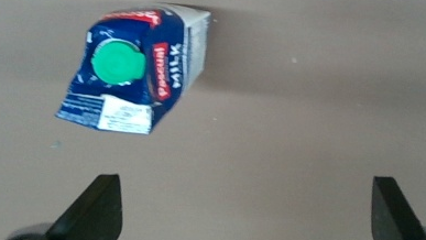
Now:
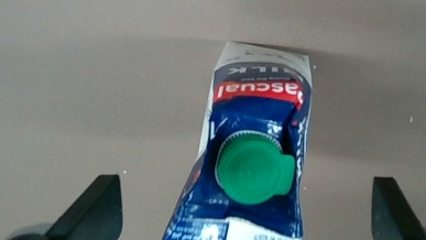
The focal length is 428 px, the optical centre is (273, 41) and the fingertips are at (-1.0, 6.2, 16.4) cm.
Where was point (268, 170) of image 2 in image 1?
[127, 62]
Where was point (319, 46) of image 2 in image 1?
[218, 4]
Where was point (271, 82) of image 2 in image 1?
[141, 12]
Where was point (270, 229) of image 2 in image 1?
[129, 101]
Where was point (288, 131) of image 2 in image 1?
[142, 39]
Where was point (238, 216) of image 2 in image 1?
[108, 93]
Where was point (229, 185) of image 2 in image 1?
[101, 72]
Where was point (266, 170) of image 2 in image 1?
[126, 62]
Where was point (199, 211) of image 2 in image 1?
[83, 90]
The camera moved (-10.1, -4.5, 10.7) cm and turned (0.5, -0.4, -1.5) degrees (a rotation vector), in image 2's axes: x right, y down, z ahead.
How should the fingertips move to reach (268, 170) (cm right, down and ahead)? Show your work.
Match in image 1: (127, 62)
Lens distortion: small
With the camera's turn undone = (127, 62) rotated by (-0.5, 0.4, 1.5) degrees = (130, 62)
Disparity in x = 130 - 268 = -138 px
Pixels from centre = 130 - 273 = -143 px
Depth = (focal length × move right - pixels from centre × move ahead) / disparity = (428 × (-10.1) - (-143) × 10.7) / (-138) = (-4322.8 - (-1530.1)) / (-138) = -2792.7 / (-138) = 20.2 cm
Right of the camera = (x - centre x) × depth / focal length = (268 - 273) × 20.2 / 428 = -0.2 cm
Down from the camera = (y - centre y) × depth / focal length = (170 - 41) × 20.2 / 428 = 6.1 cm
Offset = (right, down, depth) - fingertips = (-0.2, 6.1, 20.2) - (-1.0, 6.2, 16.4) = (0.8, -0.1, 3.8) cm
Between the fingers? no
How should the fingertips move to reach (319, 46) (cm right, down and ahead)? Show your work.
Match in image 1: (218, 4)
Lens distortion: small
With the camera's turn undone = (218, 4) rotated by (-0.5, 0.4, 1.5) degrees = (222, 6)
Disparity in x = 222 - 319 = -97 px
Pixels from centre = 222 - 273 = -51 px
Depth = (focal length × move right - pixels from centre × move ahead) / disparity = (428 × (-10.1) - (-51) × 10.7) / (-97) = (-4322.8 - (-545.7)) / (-97) = -3777.1 / (-97) = 38.9 cm
Right of the camera = (x - centre x) × depth / focal length = (319 - 273) × 38.9 / 428 = 4.2 cm
Down from the camera = (y - centre y) × depth / focal length = (46 - 41) × 38.9 / 428 = 0.5 cm
Offset = (right, down, depth) - fingertips = (4.2, 0.5, 38.9) - (-1.0, 6.2, 16.4) = (5.2, -5.7, 22.5) cm
Between the fingers? no
